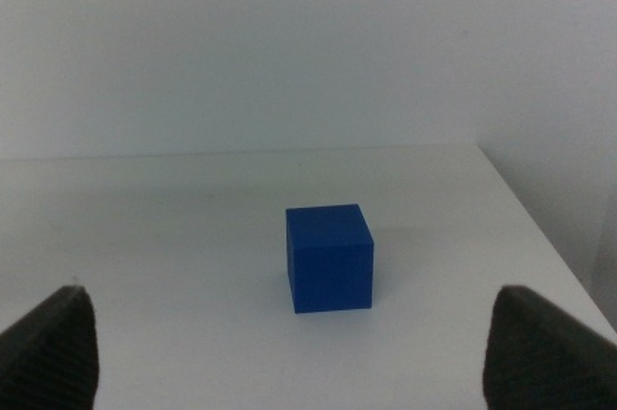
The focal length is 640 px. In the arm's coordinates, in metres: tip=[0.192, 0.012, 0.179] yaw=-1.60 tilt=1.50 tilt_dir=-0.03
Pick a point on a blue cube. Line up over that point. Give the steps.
Blue cube: at (329, 258)
Going straight down, the gripper lands: below the image
Offset right in the image: about 0.035 m
Offset up in the image: about 0.241 m
Image right, in the arm's axes = (cos(yaw), sin(yaw)) = (cos(-1.60), sin(-1.60)) = (-0.029, -1.000)
Image up, in the arm's axes = (-sin(yaw), cos(yaw)) = (1.000, -0.029)
Move = offset right * image right + offset up * image up = 0.035 * (-0.029, -1.000) + 0.241 * (1.000, -0.029) = (0.240, -0.042) m
Goal = tip + move = (0.192, 0.012) + (0.240, -0.042) = (0.432, -0.030) m
Length of the move = sqrt(0.240^2 + (-0.042)^2) = 0.244 m
Lined up before moving (within 0.02 m)? 0.244 >= 0.02, so no
